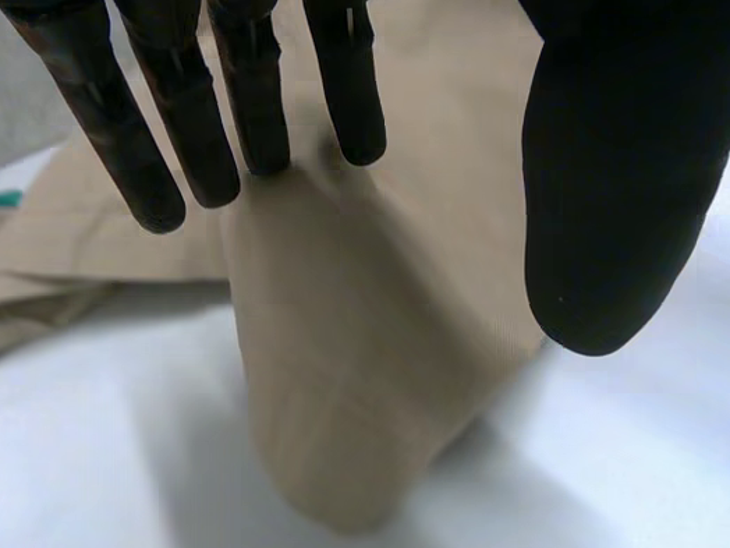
Seen from the camera, the spot at pixel x=4, y=147 lies at a depth of 657mm.
Between the spot at pixel x=231, y=367 and the spot at pixel x=198, y=509, the one lying at greater depth is the spot at pixel x=231, y=367.
Given the spot at pixel x=25, y=368 and the spot at pixel x=233, y=495, the farther one from the lens is the spot at pixel x=25, y=368.
Seen from the camera, the spot at pixel x=123, y=430 lies at a depth of 210mm.
The distance from the camera to the spot at pixel x=231, y=360 is 230mm.
Going straight from the spot at pixel x=4, y=147 to the spot at pixel x=123, y=430 covers 609mm.
